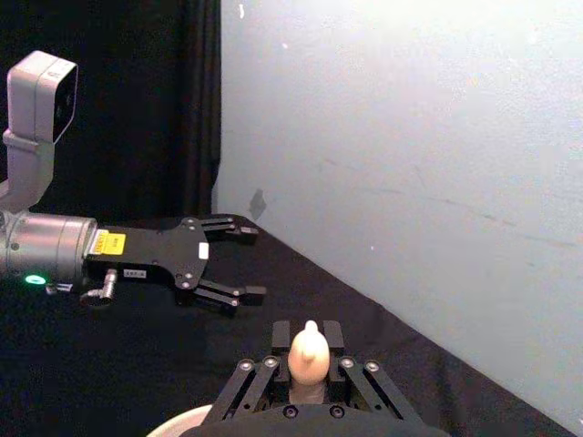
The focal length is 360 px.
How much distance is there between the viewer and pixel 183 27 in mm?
864

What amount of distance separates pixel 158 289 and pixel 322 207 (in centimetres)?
29.6

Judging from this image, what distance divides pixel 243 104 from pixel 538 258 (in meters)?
0.651

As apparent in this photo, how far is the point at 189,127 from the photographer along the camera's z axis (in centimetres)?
89.4

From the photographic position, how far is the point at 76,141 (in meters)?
0.821

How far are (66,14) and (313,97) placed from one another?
1.861ft

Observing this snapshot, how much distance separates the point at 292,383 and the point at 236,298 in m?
0.166

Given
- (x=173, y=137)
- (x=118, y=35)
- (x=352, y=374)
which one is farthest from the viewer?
(x=173, y=137)

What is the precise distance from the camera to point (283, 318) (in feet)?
1.544

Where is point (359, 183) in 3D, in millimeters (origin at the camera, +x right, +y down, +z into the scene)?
(107, -54, 550)

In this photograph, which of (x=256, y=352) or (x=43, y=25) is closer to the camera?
(x=256, y=352)

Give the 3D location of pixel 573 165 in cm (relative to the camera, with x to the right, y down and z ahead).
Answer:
(26.3, -5.0, 32.9)

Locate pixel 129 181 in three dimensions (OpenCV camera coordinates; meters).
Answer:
(-0.407, -0.095, 0.912)

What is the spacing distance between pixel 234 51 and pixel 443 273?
67.3cm

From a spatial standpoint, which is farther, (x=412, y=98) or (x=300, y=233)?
(x=300, y=233)

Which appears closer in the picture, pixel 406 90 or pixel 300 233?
pixel 406 90

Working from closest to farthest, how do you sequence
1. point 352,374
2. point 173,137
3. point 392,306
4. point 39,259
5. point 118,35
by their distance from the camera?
point 352,374 → point 39,259 → point 392,306 → point 118,35 → point 173,137

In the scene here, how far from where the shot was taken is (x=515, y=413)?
0.351 meters

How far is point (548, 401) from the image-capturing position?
14.31 inches

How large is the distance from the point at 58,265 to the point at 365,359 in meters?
0.322

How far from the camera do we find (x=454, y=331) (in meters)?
0.443

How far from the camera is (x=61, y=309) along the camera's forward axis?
432 mm

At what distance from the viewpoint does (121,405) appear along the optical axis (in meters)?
0.312
